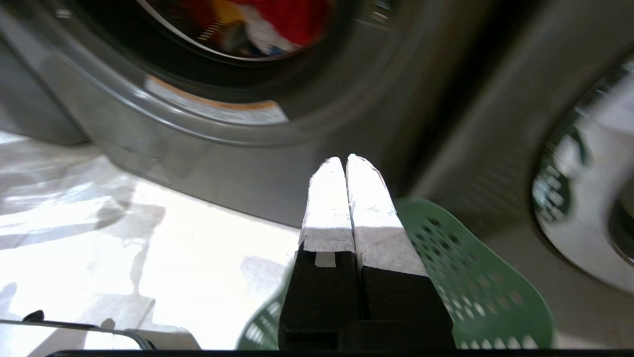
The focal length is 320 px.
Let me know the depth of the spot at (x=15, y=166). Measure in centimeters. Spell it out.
Seventy-seven centimetres
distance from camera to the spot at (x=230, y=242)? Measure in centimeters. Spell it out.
Seventy-four centimetres
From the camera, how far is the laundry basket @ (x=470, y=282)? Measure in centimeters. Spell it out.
Fifty-five centimetres
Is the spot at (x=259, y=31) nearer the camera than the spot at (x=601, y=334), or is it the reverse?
The spot at (x=259, y=31)
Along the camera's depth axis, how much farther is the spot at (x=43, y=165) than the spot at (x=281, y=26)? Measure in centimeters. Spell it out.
Thirteen centimetres
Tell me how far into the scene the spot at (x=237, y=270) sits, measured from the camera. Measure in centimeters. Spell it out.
Seventy-two centimetres
